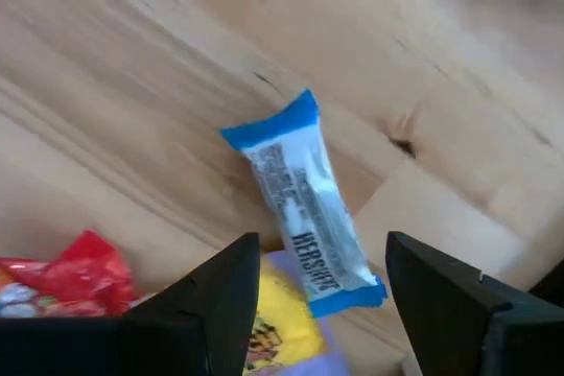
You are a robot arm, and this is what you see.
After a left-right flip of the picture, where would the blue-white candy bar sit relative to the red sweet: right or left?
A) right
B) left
B
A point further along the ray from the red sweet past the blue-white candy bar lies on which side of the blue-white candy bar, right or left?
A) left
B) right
B
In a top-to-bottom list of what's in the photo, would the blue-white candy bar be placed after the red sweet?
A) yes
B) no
B
